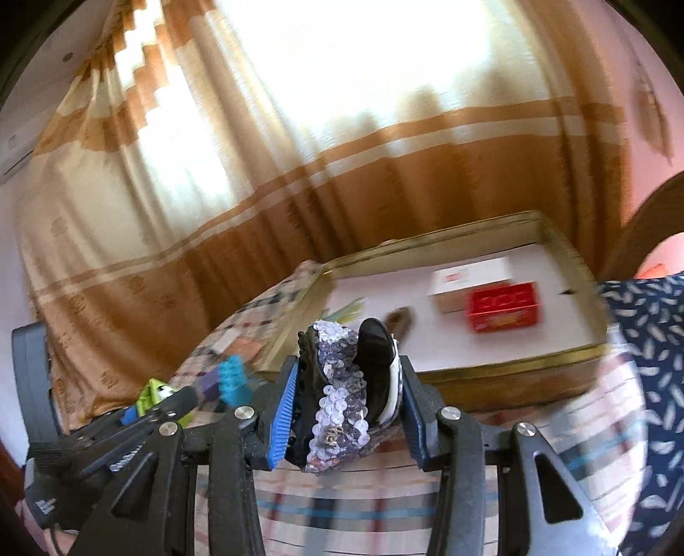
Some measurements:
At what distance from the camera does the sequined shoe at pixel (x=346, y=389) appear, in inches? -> ~4.0 inches.
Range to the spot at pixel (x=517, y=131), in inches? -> ~13.9 inches.
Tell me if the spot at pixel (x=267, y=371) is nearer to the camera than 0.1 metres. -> No.
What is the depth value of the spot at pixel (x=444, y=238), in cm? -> ~29.4 centimetres.
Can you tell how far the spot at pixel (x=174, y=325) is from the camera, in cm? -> ~105.4 centimetres.
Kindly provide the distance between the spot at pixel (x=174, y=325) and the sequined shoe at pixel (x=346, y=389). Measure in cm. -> ~125.4 centimetres.
